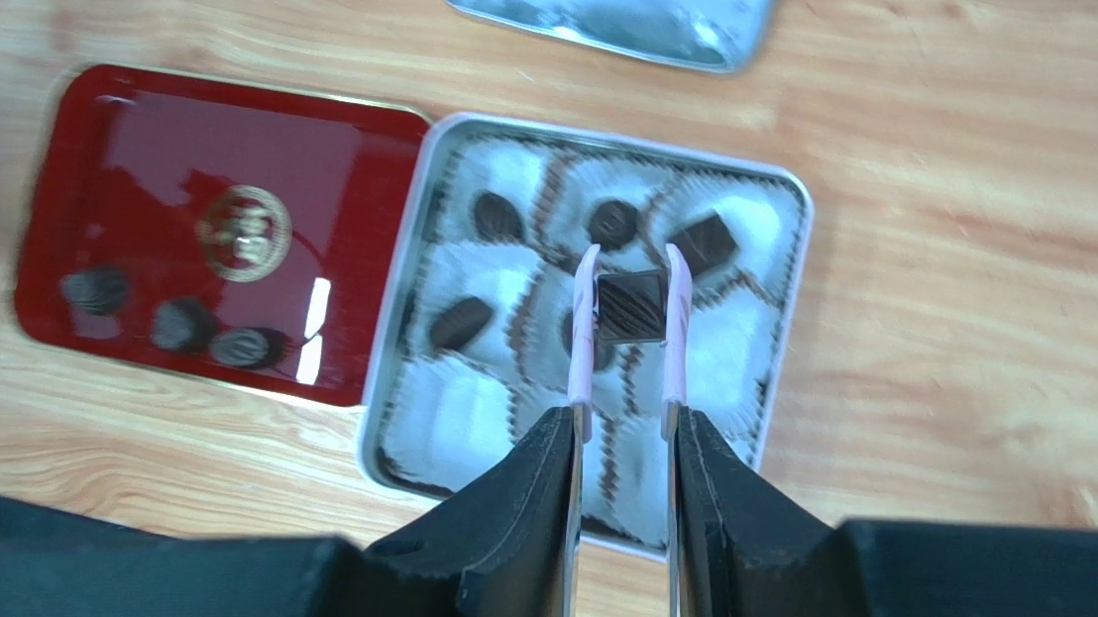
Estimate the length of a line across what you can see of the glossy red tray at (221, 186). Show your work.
Real size ≈ 17.0 cm
Edge pixels: (185, 373), (246, 85)
Size in pixels = √((246 − 185)² + (373 − 85)²) = 294 px
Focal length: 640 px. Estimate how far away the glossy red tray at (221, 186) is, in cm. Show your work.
Distance from the camera = focal length × real size ÷ size in pixels = 640 × 17.0 ÷ 294 = 37.0 cm
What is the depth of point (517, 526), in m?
0.082
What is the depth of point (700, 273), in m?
0.315
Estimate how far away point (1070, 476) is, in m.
0.316
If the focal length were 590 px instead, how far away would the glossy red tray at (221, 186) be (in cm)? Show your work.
Distance from the camera = focal length × real size ÷ size in pixels = 590 × 17.0 ÷ 294 = 34.1 cm
